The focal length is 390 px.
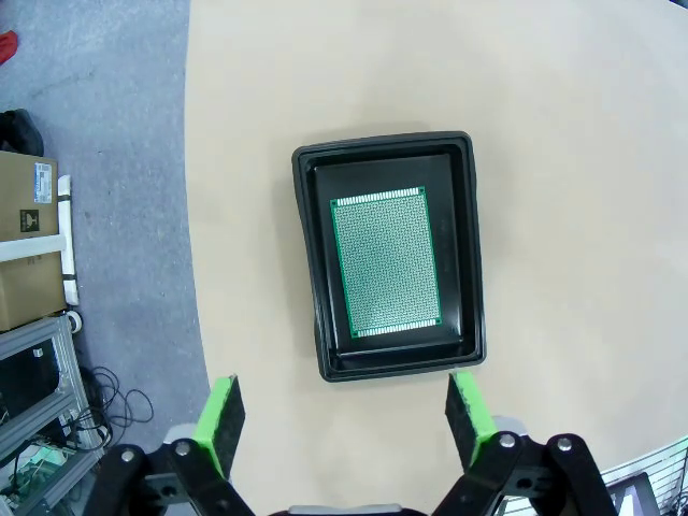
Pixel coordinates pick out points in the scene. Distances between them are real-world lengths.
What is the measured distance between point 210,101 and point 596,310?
1.368ft

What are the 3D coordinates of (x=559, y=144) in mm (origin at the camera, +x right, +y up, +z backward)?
(199, 110, -309)

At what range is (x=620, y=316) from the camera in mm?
330

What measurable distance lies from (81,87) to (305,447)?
1.484m

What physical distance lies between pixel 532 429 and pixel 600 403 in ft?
0.290

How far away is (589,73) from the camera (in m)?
0.298

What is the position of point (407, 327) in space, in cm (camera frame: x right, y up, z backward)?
(5.5, -5.5, -33.0)

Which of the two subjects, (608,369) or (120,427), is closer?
(608,369)

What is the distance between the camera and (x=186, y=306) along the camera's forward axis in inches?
48.17

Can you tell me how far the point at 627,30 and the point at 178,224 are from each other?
1246 mm

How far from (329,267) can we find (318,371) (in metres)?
0.096

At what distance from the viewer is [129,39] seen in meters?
1.091

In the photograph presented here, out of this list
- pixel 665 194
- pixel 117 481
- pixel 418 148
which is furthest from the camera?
pixel 665 194

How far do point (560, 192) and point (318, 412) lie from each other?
304 millimetres

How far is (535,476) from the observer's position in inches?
3.42

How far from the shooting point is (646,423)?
347 mm

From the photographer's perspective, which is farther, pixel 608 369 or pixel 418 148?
pixel 608 369

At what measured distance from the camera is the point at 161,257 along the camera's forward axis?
1201 mm

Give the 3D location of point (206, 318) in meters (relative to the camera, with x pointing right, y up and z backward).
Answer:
(-0.125, -0.050, -0.336)

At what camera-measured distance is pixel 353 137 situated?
0.312m

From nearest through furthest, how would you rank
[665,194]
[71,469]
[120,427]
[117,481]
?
1. [117,481]
2. [665,194]
3. [71,469]
4. [120,427]

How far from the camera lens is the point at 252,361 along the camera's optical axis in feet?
1.115
